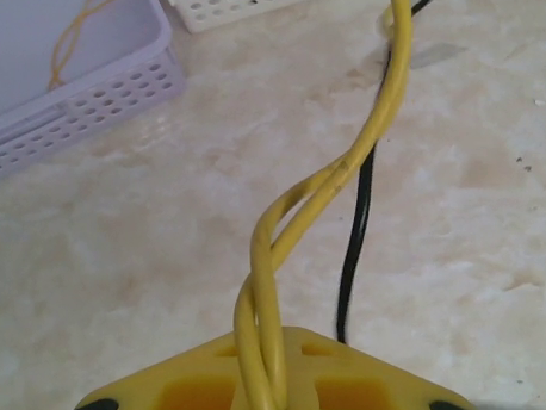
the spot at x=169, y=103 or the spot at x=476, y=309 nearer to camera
spot at x=476, y=309
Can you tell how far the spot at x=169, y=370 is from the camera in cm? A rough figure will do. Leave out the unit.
7
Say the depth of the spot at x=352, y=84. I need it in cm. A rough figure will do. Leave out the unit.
37
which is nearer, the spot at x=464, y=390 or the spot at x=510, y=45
spot at x=464, y=390
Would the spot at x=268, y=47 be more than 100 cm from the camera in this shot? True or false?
False
